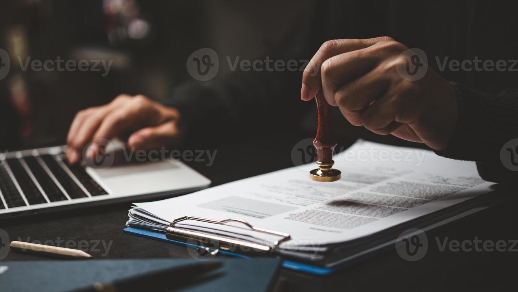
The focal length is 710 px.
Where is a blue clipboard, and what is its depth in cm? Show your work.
Pixel: (227, 253)
Edge pixels: (123, 229), (331, 272)
Apparent size = sqrt((331 - 123)^2 + (272 - 229)^2) = 212 px
Real size ≈ 16.1 cm
Distance from the camera = focal length * real size / apparent size = 710 * 16.1 / 212 = 53.9 cm
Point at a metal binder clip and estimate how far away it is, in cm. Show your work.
Pixel: (223, 241)
Edge pixels: (165, 232), (289, 238)
Apparent size = sqrt((289 - 165)^2 + (238 - 232)^2) = 124 px
Real size ≈ 9.9 cm
Distance from the camera = focal length * real size / apparent size = 710 * 9.9 / 124 = 56.7 cm
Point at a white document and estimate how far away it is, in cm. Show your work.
Pixel: (331, 205)
Edge pixels: (132, 219), (493, 184)
Apparent size = sqrt((493 - 132)^2 + (219 - 184)^2) = 363 px
Real size ≈ 33.2 cm
Distance from the camera = focal length * real size / apparent size = 710 * 33.2 / 363 = 64.9 cm
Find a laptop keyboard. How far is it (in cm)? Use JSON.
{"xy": [41, 181], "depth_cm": 77.8}
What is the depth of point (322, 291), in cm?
51.3
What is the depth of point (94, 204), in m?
0.698
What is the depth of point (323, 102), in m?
0.648
